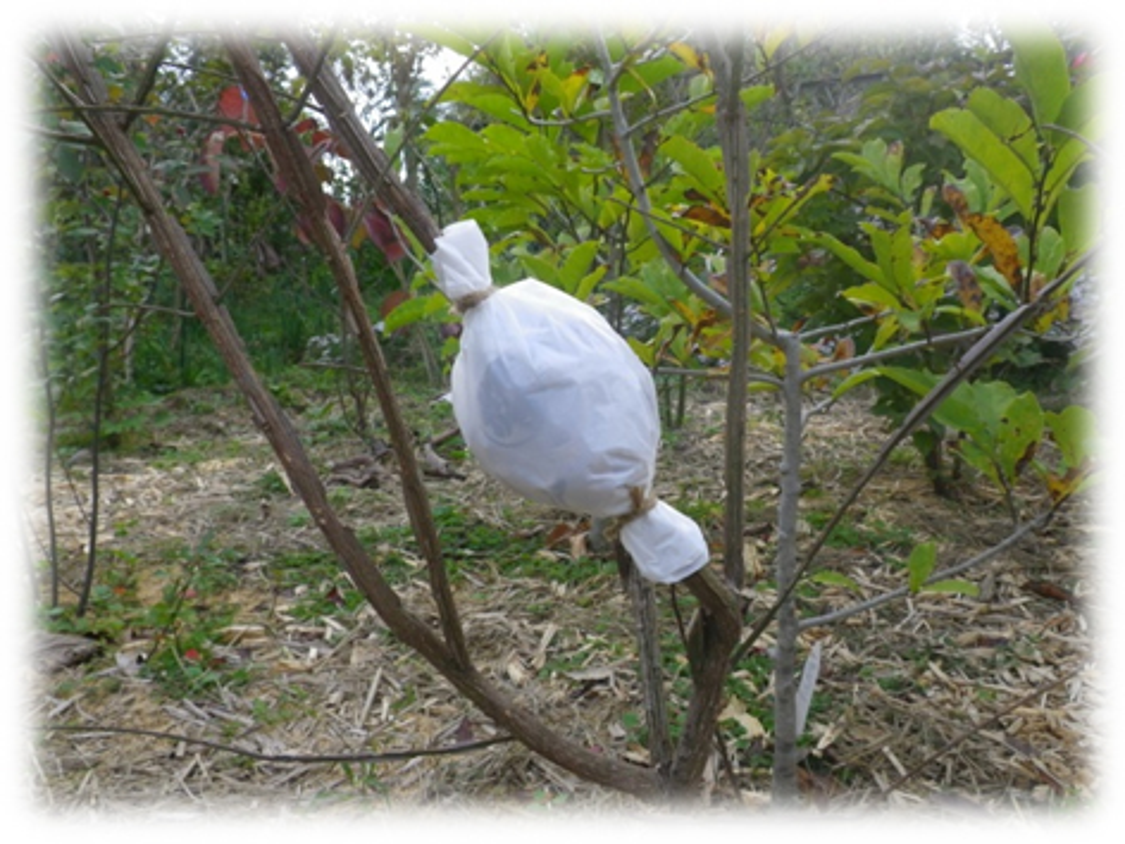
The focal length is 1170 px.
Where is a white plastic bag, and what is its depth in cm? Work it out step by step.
Location: (561, 406)
Endpoints: (442, 234), (680, 578)
Size in the image = √((680 − 442)² + (578 − 234)²) = 418 px
Physical size ≈ 28.8 cm
Distance = focal length × physical size ÷ size in the image = 1170 × 28.8 ÷ 418 = 80.6 cm
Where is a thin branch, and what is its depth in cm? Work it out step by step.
Location: (361, 325)
Endpoints: (246, 44), (470, 663)
Size in the image = √((470 − 246)² + (663 − 44)²) = 658 px
Physical size ≈ 49.7 cm
Distance = focal length × physical size ÷ size in the image = 1170 × 49.7 ÷ 658 = 88.4 cm
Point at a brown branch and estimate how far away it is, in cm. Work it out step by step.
Location: (303, 463)
Endpoints: (53, 41), (632, 792)
Size in the image = √((632 − 53)² + (792 − 41)²) = 948 px
Physical size ≈ 80.3 cm
Distance = focal length × physical size ÷ size in the image = 1170 × 80.3 ÷ 948 = 99.1 cm
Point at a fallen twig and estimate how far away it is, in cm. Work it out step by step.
Location: (291, 759)
Endpoints: (44, 730), (511, 740)
Size in the image = √((511 − 44)² + (740 − 730)²) = 467 px
Physical size ≈ 40.7 cm
Distance = focal length × physical size ÷ size in the image = 1170 × 40.7 ÷ 467 = 102.0 cm
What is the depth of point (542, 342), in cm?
80.4
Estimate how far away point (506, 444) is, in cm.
80.2
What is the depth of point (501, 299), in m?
0.826
